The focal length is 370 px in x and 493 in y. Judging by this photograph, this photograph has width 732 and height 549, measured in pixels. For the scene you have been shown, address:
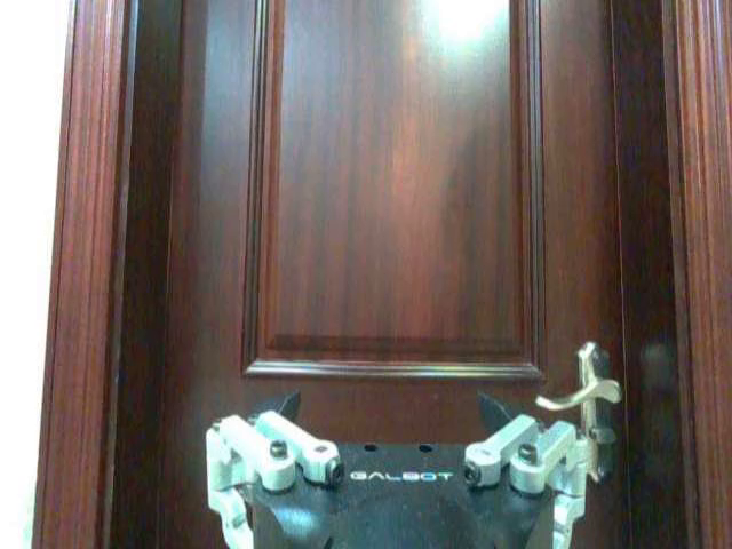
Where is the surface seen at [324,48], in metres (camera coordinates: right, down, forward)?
(-0.076, -0.270, 0.586)

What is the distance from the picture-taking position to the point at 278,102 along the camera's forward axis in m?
0.58

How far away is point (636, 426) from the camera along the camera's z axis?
1.662 feet

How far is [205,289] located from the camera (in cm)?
54.8

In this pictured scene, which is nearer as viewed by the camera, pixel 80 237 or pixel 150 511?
pixel 80 237

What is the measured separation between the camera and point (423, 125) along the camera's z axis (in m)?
0.57

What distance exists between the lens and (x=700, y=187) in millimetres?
452

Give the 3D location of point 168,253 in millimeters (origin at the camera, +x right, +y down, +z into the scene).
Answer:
(-299, -26, 544)

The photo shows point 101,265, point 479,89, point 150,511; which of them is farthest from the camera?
point 479,89

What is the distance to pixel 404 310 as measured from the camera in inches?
21.66

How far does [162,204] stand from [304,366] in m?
0.27

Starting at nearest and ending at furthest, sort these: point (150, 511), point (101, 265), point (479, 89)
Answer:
point (101, 265), point (150, 511), point (479, 89)

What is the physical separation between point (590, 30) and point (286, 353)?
60.4 cm

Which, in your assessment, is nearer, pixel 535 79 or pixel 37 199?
pixel 37 199

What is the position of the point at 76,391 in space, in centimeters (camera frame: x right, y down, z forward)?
(-34.6, 10.1, 43.0)

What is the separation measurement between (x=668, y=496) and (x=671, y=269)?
21.2 cm

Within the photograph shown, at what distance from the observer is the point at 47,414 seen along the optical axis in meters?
0.43

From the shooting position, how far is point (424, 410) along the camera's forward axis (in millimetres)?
534

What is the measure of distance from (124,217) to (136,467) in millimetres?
240

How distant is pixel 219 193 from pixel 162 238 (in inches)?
3.61

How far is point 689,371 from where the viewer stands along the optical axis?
442mm

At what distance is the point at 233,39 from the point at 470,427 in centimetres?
57.1

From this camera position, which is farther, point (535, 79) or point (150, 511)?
point (535, 79)
